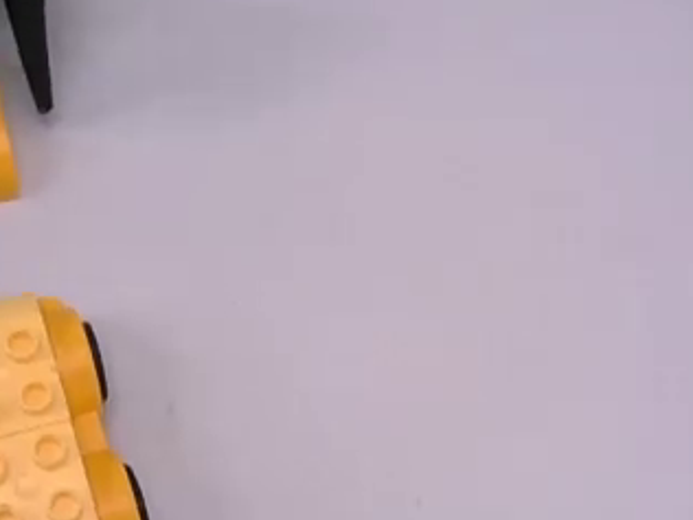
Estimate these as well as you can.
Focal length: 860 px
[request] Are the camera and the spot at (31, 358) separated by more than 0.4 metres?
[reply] no
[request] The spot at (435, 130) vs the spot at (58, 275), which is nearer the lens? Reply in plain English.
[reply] Should be the spot at (58, 275).
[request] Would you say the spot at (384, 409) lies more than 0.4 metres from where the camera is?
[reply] no
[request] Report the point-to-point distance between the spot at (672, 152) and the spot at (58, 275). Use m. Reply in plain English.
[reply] They're about 0.274 metres apart.
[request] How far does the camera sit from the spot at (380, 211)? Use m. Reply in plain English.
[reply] It's roughly 0.341 metres from the lens.
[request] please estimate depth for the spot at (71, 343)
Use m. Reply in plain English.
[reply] Roughly 0.253 metres.
